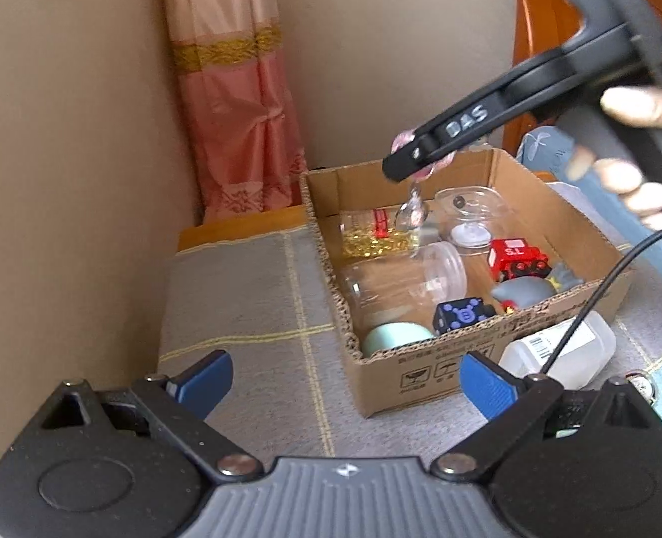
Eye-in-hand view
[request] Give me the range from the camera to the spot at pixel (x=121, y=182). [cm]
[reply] Roughly 40.5 cm.
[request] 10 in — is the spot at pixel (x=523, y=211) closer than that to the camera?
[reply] no
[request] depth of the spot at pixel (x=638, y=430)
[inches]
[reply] About 2.2 in.
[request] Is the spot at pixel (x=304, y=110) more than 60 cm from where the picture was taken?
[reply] yes
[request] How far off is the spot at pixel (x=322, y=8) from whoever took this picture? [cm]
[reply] Looks like 83.0 cm.
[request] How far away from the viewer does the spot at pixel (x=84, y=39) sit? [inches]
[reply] It's roughly 11.3 in from the lens.
